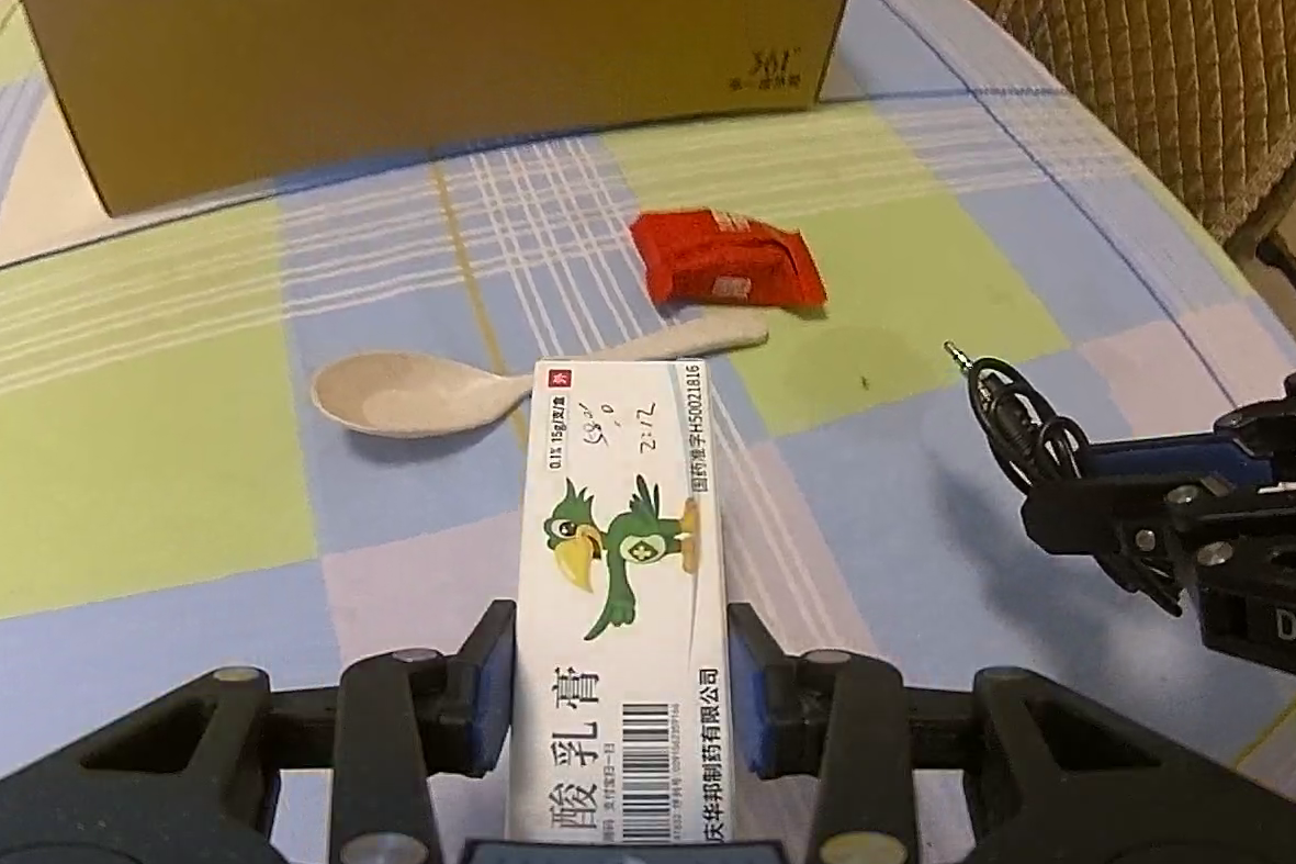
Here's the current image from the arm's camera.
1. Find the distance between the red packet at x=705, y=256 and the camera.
Looks like 285mm.
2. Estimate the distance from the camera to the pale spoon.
249mm or so.
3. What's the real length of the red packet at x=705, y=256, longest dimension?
I make the red packet at x=705, y=256 about 66mm.
